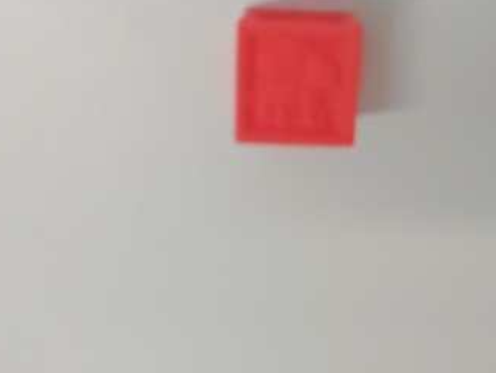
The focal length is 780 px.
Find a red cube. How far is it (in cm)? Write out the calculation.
Location: (298, 56)
Endpoints: (238, 74), (358, 80)
Span in pixels = sqrt((358 - 238)^2 + (80 - 74)^2) = 120 px
Actual span ≈ 5.3 cm
Distance from the camera = focal length * actual span / span in pixels = 780 * 5.3 / 120 = 34.5 cm
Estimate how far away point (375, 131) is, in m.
0.401
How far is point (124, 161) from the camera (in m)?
0.408
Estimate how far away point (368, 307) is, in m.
0.429
